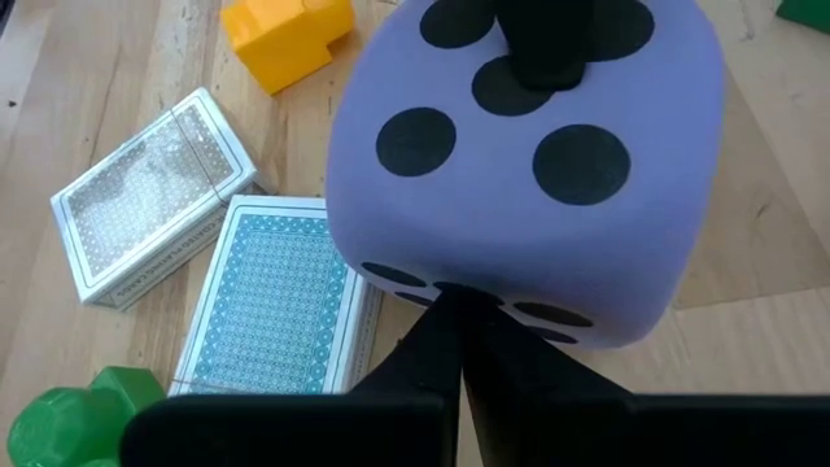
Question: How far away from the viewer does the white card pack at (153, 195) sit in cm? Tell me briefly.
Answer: Roughly 18.2 cm from the viewpoint.

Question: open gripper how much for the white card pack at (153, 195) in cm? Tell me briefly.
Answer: Approximately 9.0 cm.

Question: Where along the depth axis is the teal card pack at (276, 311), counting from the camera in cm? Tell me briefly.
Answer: Estimated at 14.7 cm.

